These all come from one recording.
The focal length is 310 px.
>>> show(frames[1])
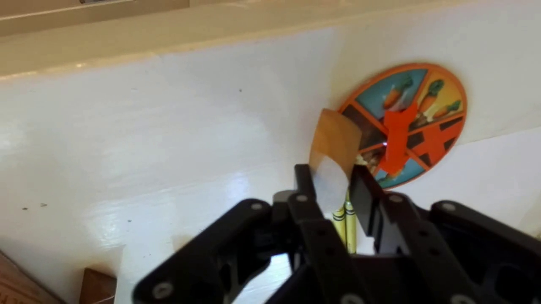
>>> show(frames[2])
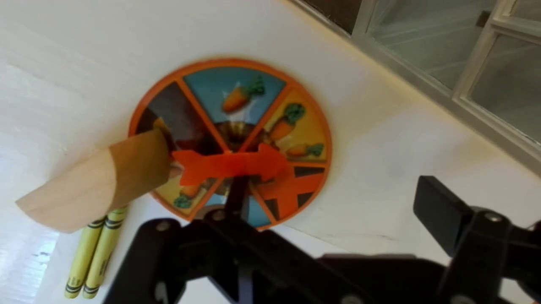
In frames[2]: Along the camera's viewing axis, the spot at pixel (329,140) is one hundred fifty-two millimetres out.
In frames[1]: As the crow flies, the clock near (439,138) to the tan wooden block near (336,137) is ninety-one millimetres.
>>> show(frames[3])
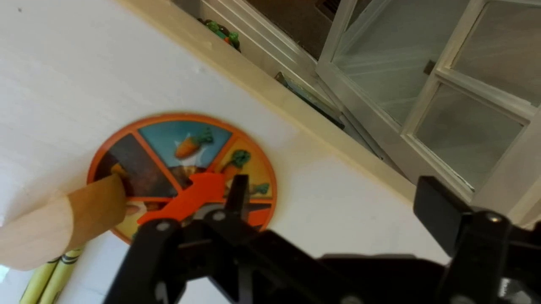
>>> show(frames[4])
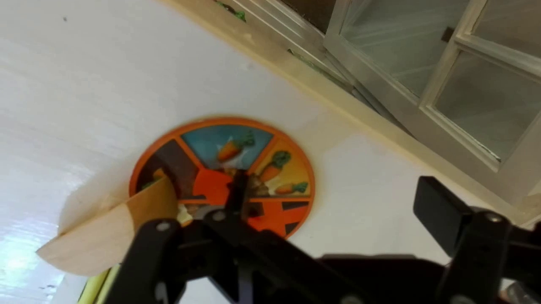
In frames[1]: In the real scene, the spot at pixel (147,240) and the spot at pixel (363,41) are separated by one hundred seventy-nine millimetres, point to point.
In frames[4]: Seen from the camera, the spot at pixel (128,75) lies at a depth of one hundred twenty-five millimetres.
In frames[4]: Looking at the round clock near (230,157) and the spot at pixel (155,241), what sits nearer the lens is the spot at pixel (155,241).
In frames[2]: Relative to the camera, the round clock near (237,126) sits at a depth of one hundred forty-four millimetres.
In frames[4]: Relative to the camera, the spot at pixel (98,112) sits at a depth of one hundred thirty-two millimetres.
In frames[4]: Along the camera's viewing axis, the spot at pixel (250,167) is one hundred sixty millimetres out.
